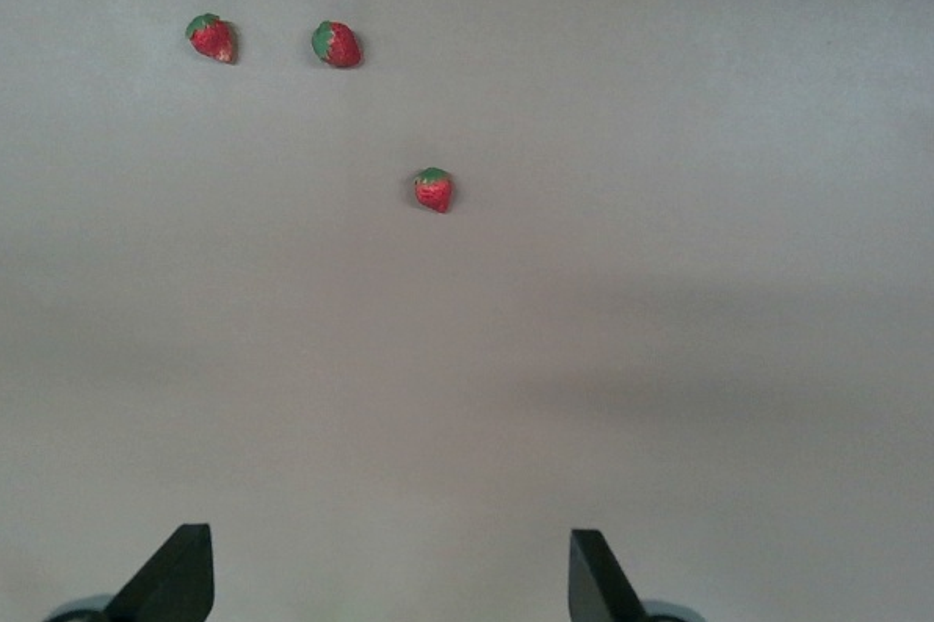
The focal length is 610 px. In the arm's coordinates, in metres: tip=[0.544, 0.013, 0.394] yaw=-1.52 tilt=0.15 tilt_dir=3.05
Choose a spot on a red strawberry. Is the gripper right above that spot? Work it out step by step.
Red strawberry: at (207, 33)
Going straight down, the gripper lands at: (429, 269)
Gap right in the picture ≈ -0.169 m
Gap up in the picture ≈ 0.194 m
Picture right, in the arm's axes = (cos(yaw), sin(yaw)) = (cos(-1.52), sin(-1.52)) = (0.051, -0.999)
Picture up, in the arm's axes = (-sin(yaw), cos(yaw)) = (0.999, 0.051)
Move = gap right · picture right + gap up · picture up = -0.169 · (0.051, -0.999) + 0.194 · (0.999, 0.051) = (0.185, 0.179) m
New position = tip + move = (0.544, 0.013) + (0.185, 0.179) = (0.729, 0.192) m
Distance to move = √(0.185² + 0.179²) = 0.257 m
Lined up (within 0.02 m)? 0.257 ≥ 0.02, so no
